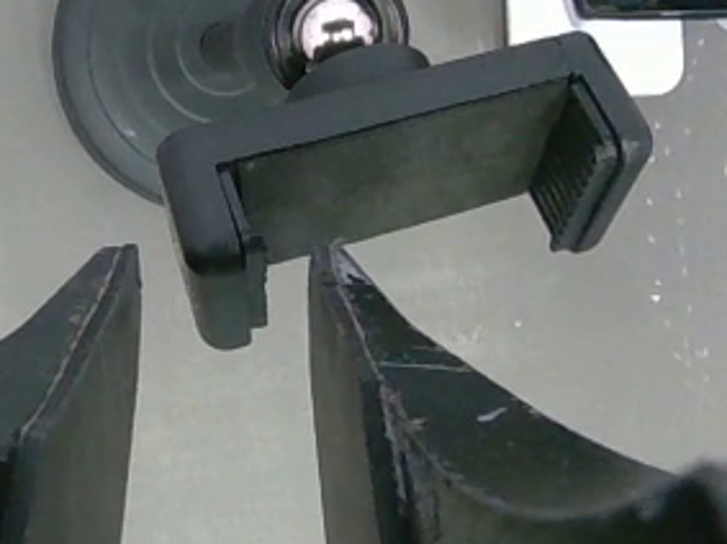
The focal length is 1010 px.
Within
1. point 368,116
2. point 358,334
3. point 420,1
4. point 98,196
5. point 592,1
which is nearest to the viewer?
point 358,334

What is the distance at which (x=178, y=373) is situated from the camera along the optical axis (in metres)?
0.352

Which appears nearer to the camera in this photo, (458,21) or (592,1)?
(592,1)

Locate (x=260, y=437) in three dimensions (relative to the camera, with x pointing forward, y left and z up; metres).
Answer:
(0.363, 0.037, -0.058)

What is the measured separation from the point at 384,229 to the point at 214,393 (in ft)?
0.655

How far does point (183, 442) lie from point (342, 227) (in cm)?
21.0

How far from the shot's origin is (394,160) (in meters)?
0.156

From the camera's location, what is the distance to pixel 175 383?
13.85 inches

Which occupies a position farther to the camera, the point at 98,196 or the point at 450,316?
the point at 450,316

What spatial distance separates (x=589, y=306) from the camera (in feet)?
1.285

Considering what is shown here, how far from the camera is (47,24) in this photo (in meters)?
0.323

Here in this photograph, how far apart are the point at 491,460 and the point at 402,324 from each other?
0.037 metres

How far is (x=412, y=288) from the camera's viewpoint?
37.1 cm

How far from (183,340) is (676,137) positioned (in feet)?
0.652

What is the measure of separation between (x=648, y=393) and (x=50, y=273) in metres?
0.226

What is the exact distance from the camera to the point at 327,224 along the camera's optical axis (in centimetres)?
16.3

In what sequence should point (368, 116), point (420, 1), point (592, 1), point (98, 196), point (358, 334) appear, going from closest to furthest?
1. point (358, 334)
2. point (368, 116)
3. point (592, 1)
4. point (98, 196)
5. point (420, 1)

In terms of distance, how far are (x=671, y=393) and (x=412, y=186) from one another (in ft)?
0.888

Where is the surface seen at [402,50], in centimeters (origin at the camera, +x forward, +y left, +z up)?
(16.3, -0.6, 3.6)

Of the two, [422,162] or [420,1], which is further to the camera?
[420,1]

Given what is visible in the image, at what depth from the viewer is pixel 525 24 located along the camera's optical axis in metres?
0.364

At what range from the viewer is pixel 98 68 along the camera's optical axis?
31.7 centimetres

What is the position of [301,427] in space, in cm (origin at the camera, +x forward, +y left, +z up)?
(36.7, 2.3, -5.4)
